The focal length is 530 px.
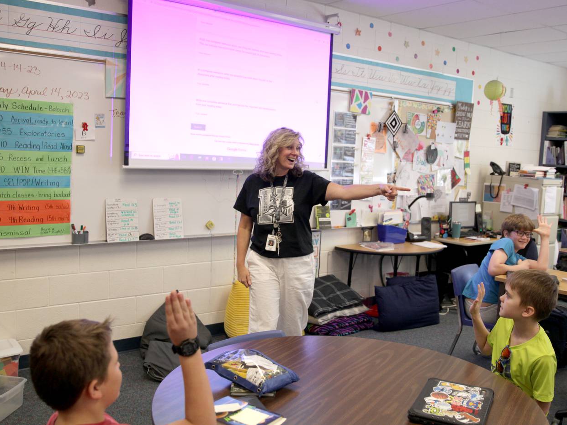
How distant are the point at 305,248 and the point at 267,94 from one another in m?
1.70

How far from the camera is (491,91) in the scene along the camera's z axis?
5639 millimetres

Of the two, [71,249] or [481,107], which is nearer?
[71,249]

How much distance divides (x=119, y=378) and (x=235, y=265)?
309 cm

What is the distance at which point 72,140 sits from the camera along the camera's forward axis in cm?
345

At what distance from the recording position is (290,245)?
288 centimetres

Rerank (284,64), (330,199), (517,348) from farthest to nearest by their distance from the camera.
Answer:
(284,64), (330,199), (517,348)

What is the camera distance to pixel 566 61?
22.5ft

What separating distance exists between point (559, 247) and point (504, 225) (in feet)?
10.5

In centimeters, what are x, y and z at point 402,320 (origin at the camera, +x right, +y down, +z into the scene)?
(102, 93, 456)

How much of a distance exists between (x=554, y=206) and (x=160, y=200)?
4401 millimetres

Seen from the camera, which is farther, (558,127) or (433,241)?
(558,127)

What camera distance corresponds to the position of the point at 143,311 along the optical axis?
3.88 m

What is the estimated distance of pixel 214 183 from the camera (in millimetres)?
4068

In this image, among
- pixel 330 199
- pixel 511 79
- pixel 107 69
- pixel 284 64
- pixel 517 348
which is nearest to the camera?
pixel 517 348

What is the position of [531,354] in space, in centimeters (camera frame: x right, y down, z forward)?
(95, 54, 202)

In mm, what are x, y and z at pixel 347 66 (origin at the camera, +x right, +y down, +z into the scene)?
(579, -1308, 4789)

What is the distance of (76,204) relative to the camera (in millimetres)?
3508

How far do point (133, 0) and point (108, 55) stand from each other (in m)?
0.39

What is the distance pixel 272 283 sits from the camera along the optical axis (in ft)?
9.50

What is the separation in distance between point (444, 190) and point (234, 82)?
289 cm

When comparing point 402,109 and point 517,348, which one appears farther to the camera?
point 402,109

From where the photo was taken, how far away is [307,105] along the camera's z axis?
442 cm
